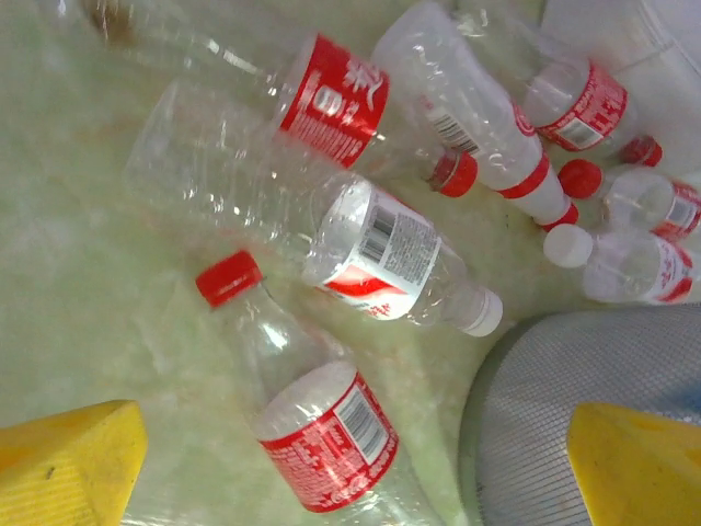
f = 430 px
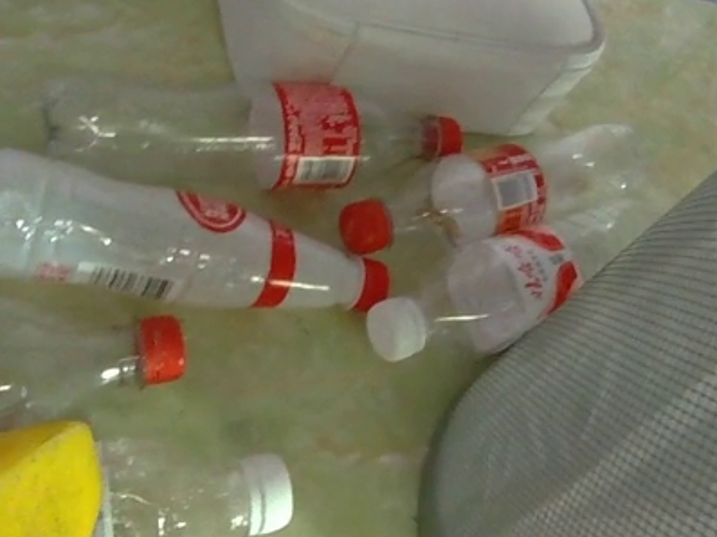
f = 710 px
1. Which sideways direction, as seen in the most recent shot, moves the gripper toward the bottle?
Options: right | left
left
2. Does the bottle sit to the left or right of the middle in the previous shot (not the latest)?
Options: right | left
left
